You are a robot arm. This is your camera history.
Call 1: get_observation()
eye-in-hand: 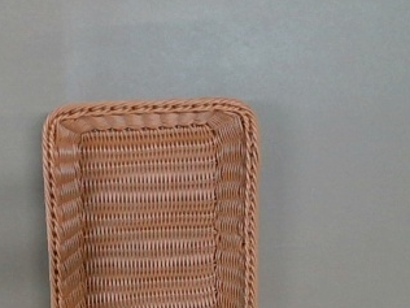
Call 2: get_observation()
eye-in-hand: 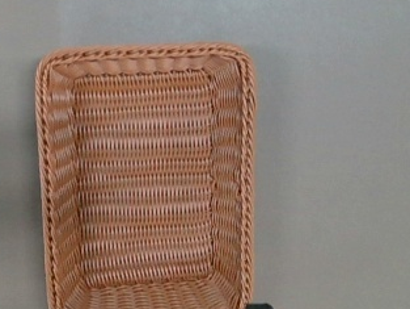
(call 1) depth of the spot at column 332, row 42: 648 millimeters
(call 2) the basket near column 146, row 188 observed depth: 641 millimeters
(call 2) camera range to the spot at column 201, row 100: 628 millimeters
